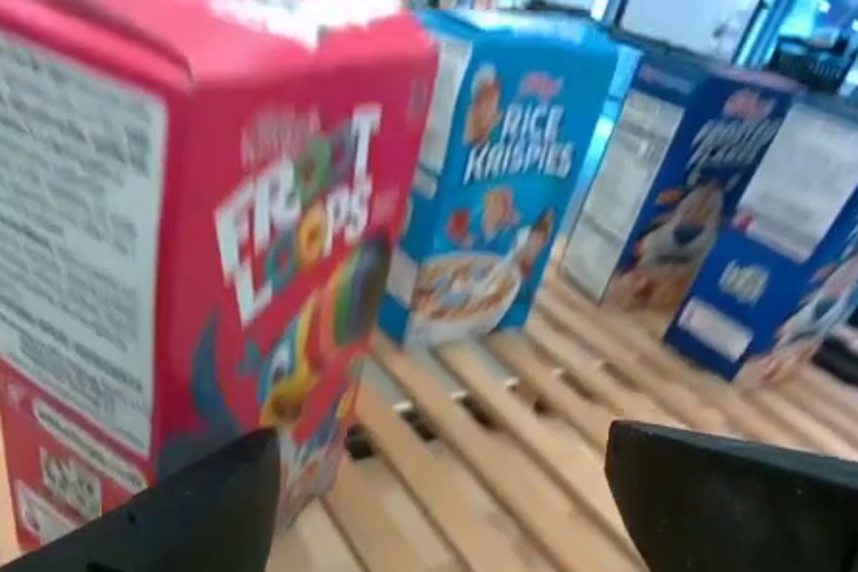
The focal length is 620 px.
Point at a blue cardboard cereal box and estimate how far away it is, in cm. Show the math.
Location: (705, 108)
Edges: (626, 305), (722, 66)
Span in pixels = √((722 - 626)² + (305 - 66)²) = 258 px
Physical span ≈ 12.1 cm
Distance = focal length × physical span / span in pixels = 620 × 12.1 / 258 = 29.1 cm
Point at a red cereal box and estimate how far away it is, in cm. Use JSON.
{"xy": [192, 125], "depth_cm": 7.5}
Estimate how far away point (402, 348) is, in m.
0.254
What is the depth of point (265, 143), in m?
0.088
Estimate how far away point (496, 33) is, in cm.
19.4
